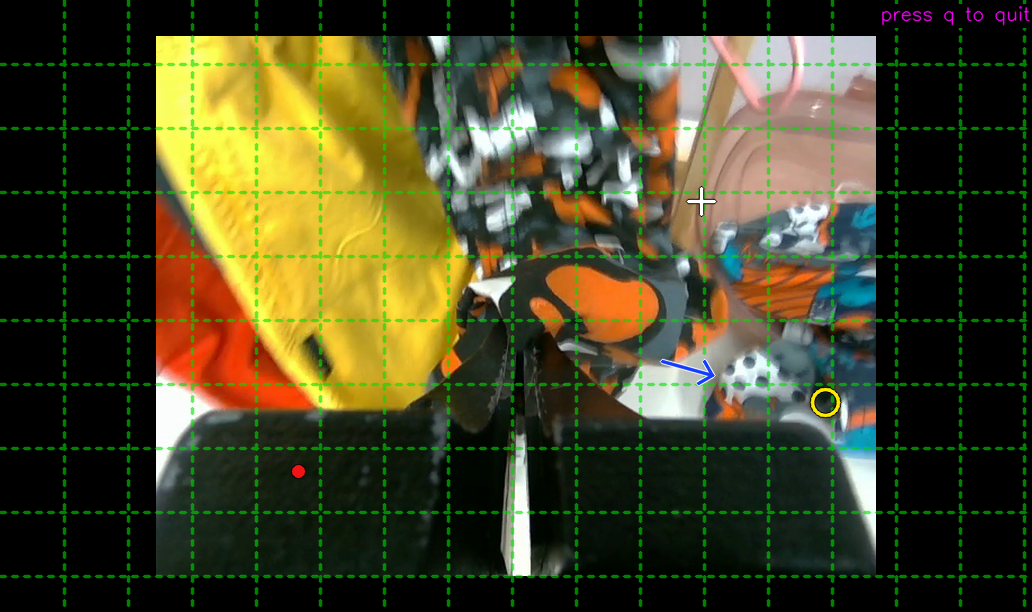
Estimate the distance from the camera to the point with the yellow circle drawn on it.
~35.0 centimeters.

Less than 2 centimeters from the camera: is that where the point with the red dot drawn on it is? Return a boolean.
False

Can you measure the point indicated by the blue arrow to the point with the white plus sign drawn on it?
~18.5 centimeters.

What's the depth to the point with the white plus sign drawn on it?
~42.2 centimeters.

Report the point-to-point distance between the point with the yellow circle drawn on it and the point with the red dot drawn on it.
~40.8 centimeters.

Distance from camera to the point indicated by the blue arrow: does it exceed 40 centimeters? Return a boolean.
True

